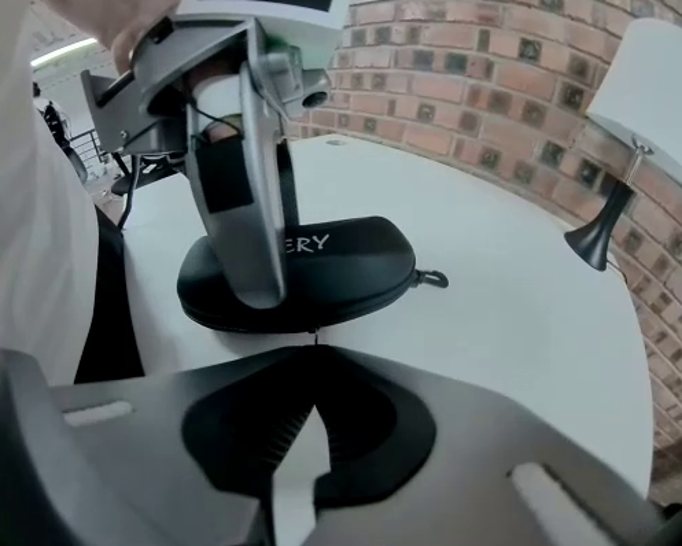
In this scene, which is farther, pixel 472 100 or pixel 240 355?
pixel 472 100

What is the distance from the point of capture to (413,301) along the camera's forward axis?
171mm

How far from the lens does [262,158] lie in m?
0.063

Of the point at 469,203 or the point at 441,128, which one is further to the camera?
the point at 441,128

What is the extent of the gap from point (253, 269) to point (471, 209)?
328 mm

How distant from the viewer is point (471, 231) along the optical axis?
0.813ft

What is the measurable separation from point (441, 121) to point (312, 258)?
1.573 feet

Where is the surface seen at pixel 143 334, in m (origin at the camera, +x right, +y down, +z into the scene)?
(-0.151, 0.054, 0.120)

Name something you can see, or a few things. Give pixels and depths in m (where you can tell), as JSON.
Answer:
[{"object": "table lamp", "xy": [633, 129]}, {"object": "case", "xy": [341, 259], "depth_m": 0.113}]

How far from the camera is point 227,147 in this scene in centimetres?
5.6

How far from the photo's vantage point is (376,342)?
0.475ft

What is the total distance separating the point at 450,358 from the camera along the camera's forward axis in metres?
0.139

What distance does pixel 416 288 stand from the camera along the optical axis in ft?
0.589

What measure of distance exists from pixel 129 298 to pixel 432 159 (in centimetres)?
59.3

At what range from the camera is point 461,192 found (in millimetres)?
327

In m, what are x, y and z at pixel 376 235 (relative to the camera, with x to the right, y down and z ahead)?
(0.021, -0.022, 0.121)

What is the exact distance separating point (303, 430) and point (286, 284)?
0.083 meters

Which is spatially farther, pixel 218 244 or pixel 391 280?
pixel 391 280
